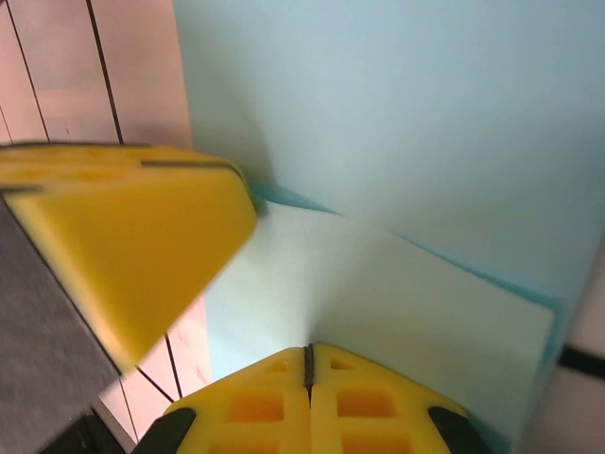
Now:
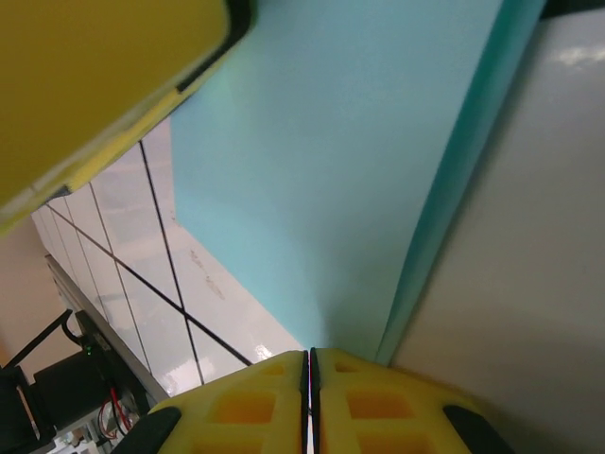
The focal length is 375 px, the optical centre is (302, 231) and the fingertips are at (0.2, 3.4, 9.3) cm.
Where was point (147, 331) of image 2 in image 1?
[138, 411]
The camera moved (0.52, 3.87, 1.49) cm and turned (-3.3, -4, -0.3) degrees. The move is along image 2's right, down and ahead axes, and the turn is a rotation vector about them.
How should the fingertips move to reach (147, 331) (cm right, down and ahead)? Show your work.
Same point in image 1: (138, 411)
Lens distortion: small
Corrected for the turn = (138, 411) rotated by (3.3, 4, 0.3) degrees = (171, 380)
Disparity in y = 380 - 331 = 49 px
Pixels from centre = 380 - 231 = 149 px
Depth = (focal length × move down - pixels from centre × move ahead) / disparity = (375 × 3.87 - 149 × 1.49) / 49 = (1451.25 - 222.01) / 49 = 1229.24 / 49 = 25.1 cm
Right of the camera = (x - centre x) × depth / focal length = (147 - 302) × 25.1 / 375 = -10.4 cm
Down from the camera = (y - centre y) × depth / focal length = (331 - 231) × 25.1 / 375 = 6.7 cm
Offset = (right, down, depth) - fingertips = (-10.4, 6.7, 25.1) - (0.2, 3.4, 9.3) = (-10.6, 3.3, 15.8) cm
Between the fingers? no
